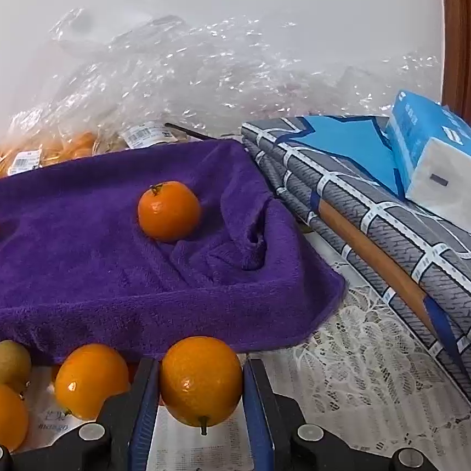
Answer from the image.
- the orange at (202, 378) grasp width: 30mm.
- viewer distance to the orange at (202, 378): 106mm.
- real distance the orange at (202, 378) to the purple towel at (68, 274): 150mm.
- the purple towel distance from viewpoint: 219mm.
